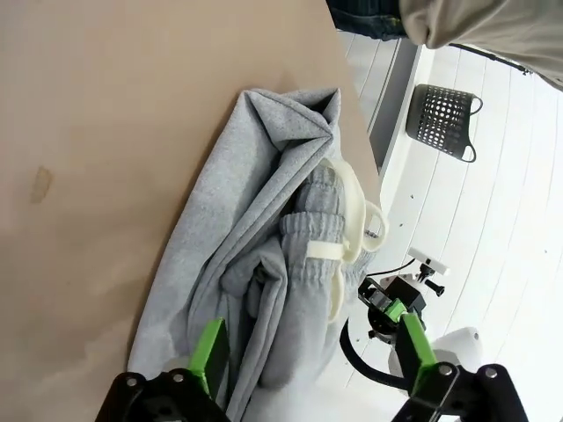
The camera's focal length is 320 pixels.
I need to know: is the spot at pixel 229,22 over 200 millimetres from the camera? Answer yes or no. No
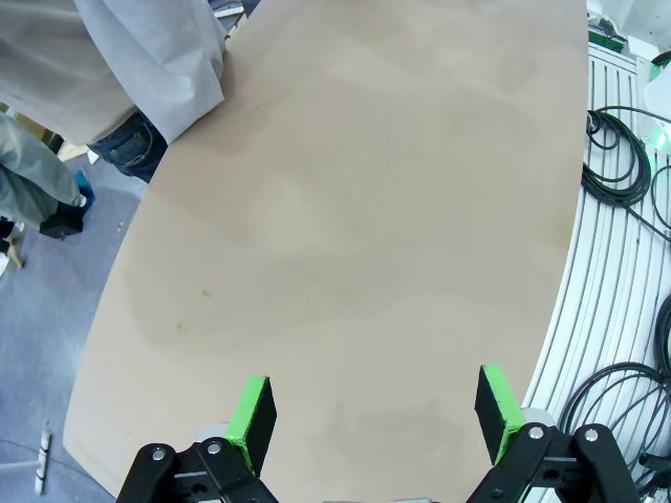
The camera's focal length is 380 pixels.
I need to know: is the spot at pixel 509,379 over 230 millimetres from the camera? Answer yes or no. Yes
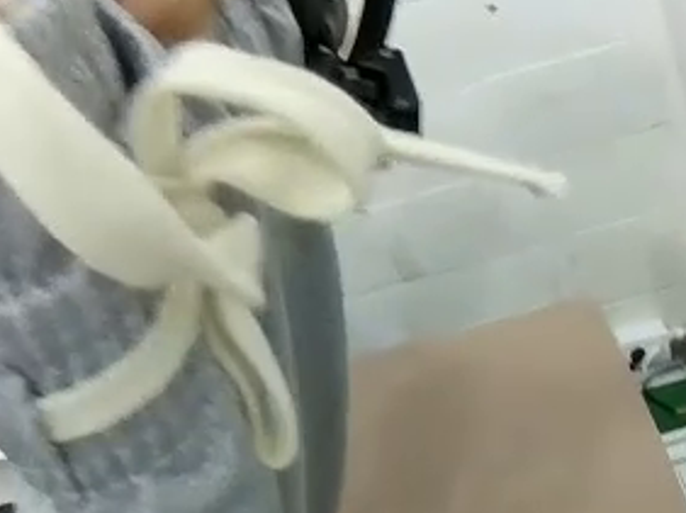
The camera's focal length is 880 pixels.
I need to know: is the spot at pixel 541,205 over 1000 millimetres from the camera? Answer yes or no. Yes
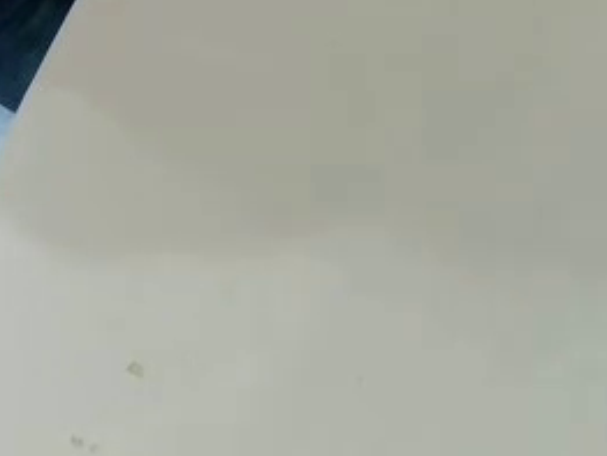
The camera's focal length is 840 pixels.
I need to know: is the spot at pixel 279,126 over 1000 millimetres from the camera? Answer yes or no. No
